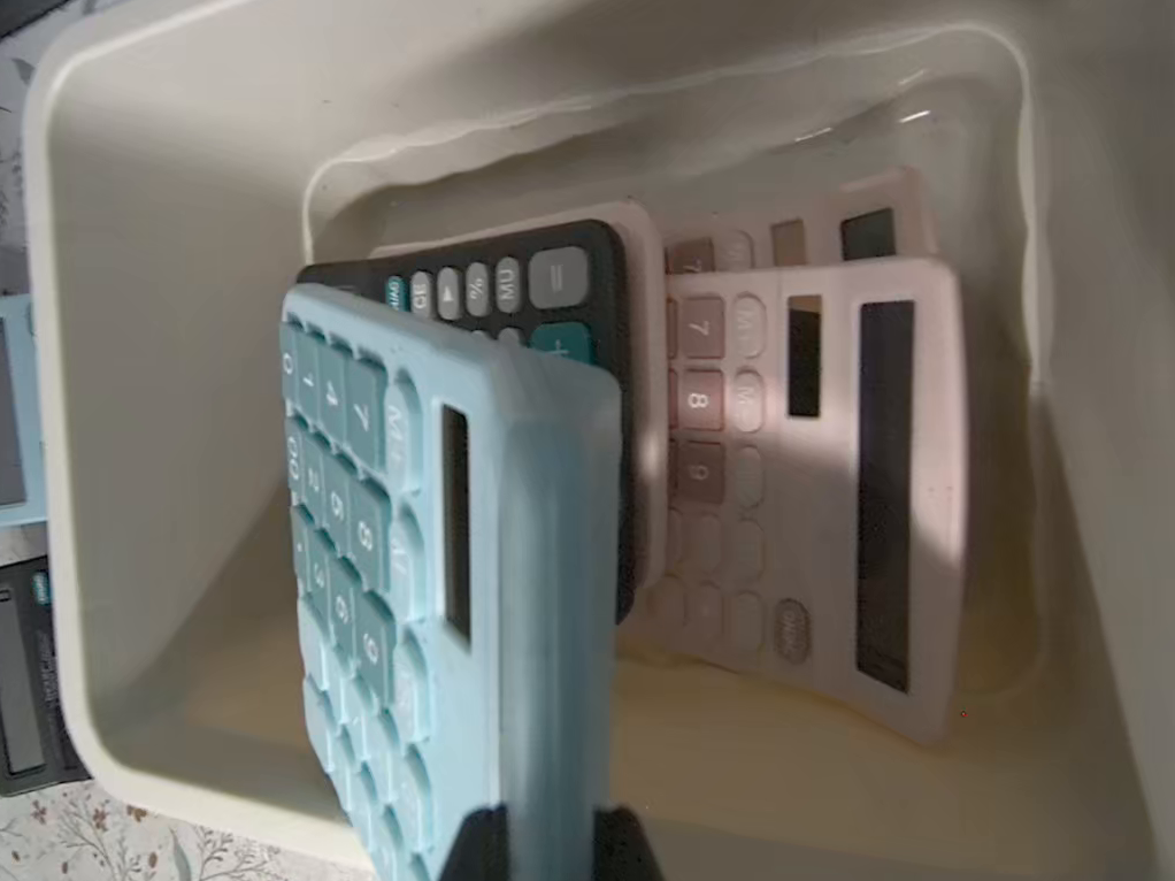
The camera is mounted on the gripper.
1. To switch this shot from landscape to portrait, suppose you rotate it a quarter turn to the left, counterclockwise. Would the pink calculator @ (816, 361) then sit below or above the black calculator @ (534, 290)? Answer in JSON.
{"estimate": "above"}
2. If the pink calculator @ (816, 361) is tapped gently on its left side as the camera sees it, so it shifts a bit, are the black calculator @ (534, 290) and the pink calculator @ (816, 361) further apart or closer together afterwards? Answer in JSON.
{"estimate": "further apart"}
